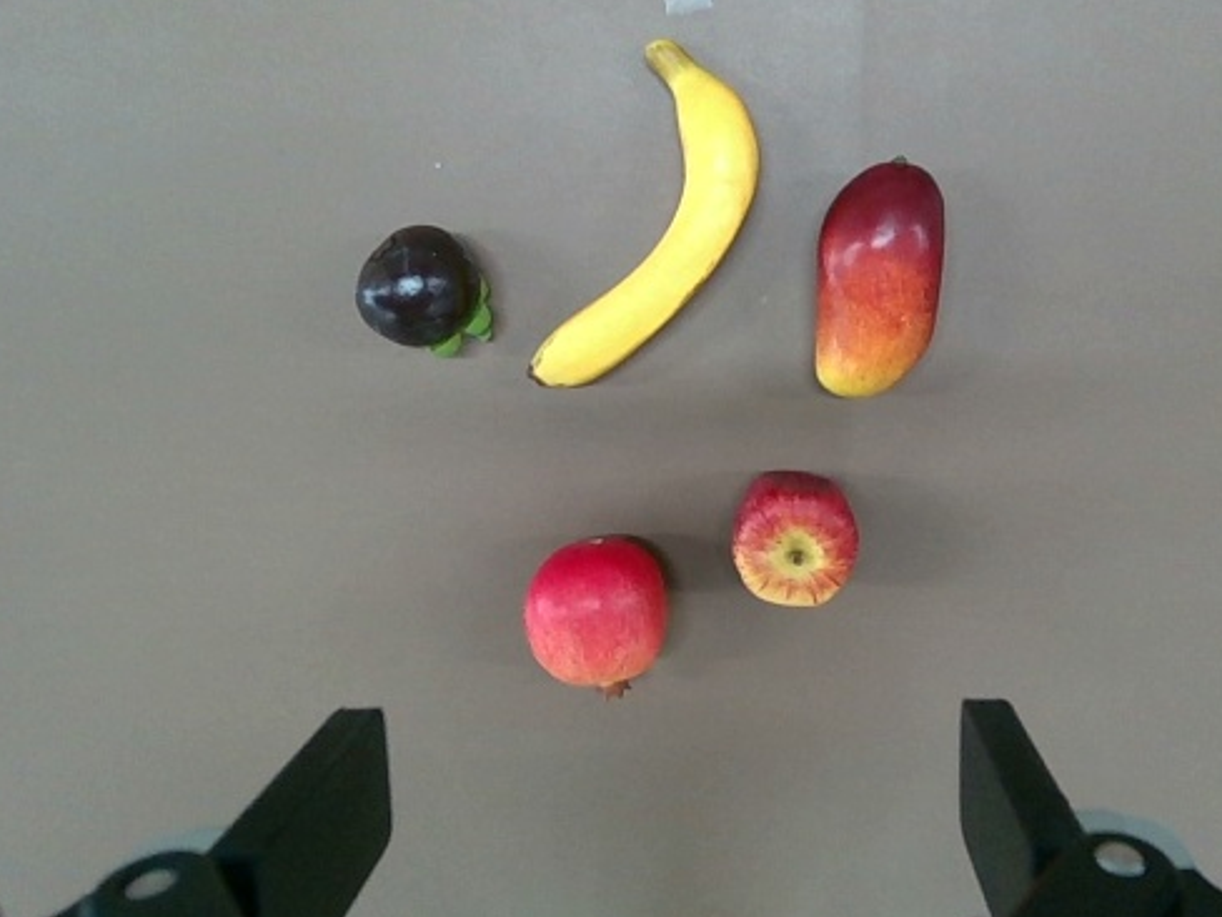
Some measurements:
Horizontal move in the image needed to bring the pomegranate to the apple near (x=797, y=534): right.
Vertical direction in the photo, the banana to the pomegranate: down.
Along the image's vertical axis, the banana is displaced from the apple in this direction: up.
